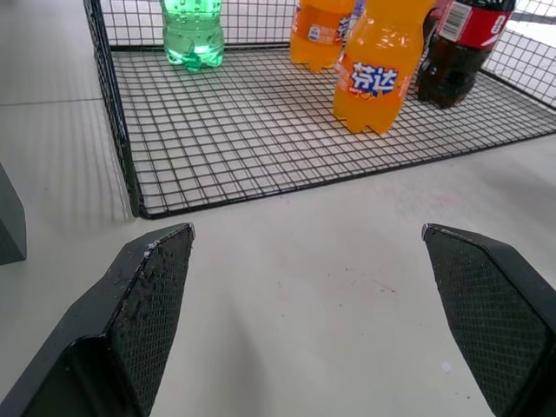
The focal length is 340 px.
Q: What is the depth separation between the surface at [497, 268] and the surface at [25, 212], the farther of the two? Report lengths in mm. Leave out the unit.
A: 126
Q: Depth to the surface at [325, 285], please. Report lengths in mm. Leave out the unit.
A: 184
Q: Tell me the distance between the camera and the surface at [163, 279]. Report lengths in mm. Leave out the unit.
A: 79
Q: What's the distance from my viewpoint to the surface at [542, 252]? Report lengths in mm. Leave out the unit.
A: 226
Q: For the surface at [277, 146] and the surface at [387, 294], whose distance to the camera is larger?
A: surface at [277, 146]
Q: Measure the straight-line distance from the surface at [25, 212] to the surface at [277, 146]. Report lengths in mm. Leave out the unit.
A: 174
